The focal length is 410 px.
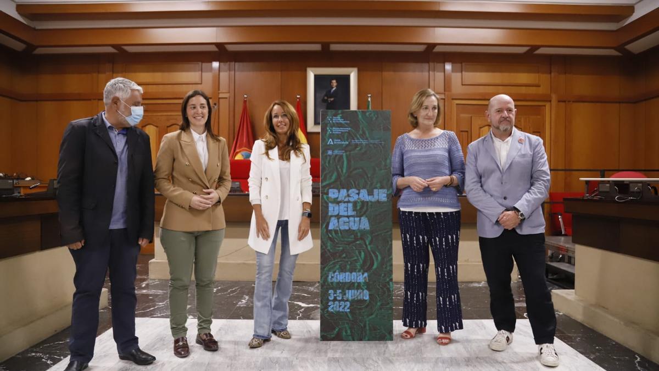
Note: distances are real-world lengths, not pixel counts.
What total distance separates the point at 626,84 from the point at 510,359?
6182 mm

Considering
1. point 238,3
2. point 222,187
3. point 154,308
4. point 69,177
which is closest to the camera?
point 69,177

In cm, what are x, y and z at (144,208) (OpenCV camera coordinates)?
(-94, 12, 210)

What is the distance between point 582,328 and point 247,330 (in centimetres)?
229

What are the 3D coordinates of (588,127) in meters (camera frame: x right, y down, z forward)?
(4.04, -0.91, 6.43)

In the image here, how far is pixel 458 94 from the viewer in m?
6.29

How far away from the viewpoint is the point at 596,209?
9.55 feet

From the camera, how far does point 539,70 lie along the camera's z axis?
6340 mm

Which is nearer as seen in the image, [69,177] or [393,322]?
[69,177]

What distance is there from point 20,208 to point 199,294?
4.19 ft

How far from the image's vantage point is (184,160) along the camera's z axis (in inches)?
85.4

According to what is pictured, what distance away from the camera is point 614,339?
8.57ft

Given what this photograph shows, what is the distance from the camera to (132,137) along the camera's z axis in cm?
207

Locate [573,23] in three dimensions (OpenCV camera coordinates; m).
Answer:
(3.40, -2.25, 5.74)

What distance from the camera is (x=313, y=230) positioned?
14.8 feet

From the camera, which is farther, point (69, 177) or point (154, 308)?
point (154, 308)

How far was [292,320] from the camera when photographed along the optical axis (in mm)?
2945

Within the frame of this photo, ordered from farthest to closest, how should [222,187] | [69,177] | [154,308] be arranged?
[154,308] > [222,187] > [69,177]

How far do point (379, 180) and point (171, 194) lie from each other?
1128 millimetres

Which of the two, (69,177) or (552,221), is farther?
(552,221)

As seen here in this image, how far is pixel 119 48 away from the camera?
6.06 m

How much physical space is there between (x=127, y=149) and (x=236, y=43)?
13.7ft

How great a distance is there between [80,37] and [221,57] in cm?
192
